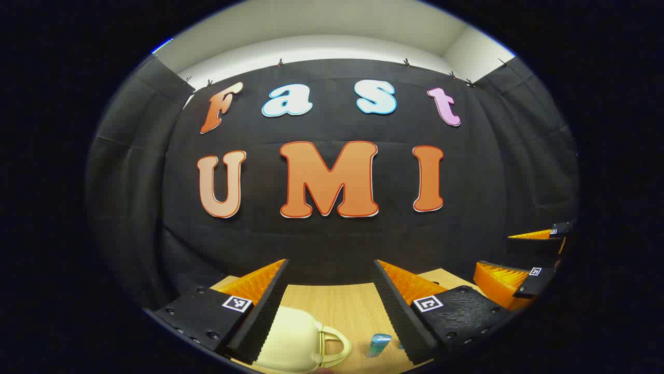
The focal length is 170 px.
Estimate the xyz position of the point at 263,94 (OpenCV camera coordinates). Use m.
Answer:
(-0.334, -0.529, 0.636)

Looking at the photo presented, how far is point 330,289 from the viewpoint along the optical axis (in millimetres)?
653

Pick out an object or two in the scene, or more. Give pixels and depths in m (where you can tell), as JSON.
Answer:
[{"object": "wooden table", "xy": [337, 306], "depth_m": 0.503}, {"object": "small blue skin care bottle", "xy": [378, 345]}, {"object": "cream suitcase", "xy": [290, 339]}]

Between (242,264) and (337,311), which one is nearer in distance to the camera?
(337,311)

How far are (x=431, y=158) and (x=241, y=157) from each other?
33.01 inches

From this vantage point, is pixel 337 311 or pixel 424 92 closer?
pixel 337 311

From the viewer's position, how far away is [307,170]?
634 mm

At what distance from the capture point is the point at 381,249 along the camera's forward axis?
0.659 m

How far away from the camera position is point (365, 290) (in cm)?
61.8

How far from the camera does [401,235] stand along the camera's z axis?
2.167 ft

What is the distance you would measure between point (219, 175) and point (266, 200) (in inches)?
10.79

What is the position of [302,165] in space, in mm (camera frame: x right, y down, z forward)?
(-117, -108, 634)

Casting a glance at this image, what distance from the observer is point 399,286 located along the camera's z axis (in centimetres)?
8.9

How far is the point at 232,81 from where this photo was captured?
0.637m

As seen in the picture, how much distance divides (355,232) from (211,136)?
0.854 m

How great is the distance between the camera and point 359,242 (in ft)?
2.149

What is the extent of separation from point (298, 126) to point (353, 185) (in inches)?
14.14
